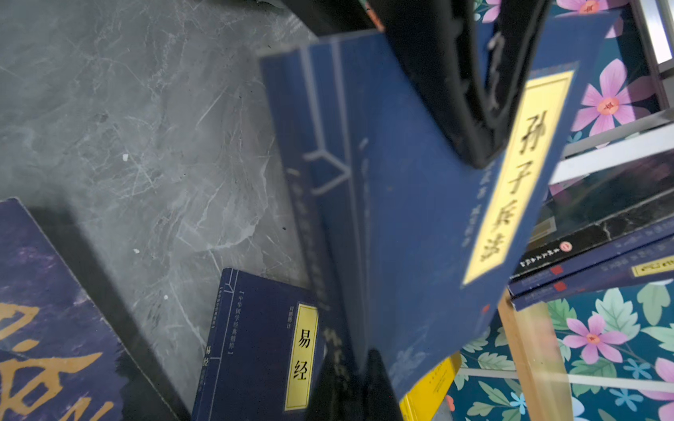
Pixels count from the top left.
[request] What is the distance between the camera and pixel (604, 87)? A rough figure will do.
[reply] 350 millimeters
[request] Pixel (48, 14) or pixel (463, 212), which one's closer?
[reply] pixel (463, 212)
[request] Tell me the distance between the camera and pixel (663, 66). A rough figure will do.
[reply] 291 millimeters
[request] Camera distance of pixel (260, 286)? A rough figure will do.
[reply] 269 millimeters
[request] depth of pixel (192, 378)
A rough figure will do.
[reply] 221 millimeters
[request] Tell me the distance between pixel (260, 286) and pixel (663, 66). A rough figure will do.
[reply] 507 millimeters
[request] Does pixel (167, 208) lie beyond 300 millimeters of the camera? (Y/N)
[reply] N
[request] dist pixel (192, 378) to pixel (463, 212)? A rough figure will do.
[reply] 237 millimeters
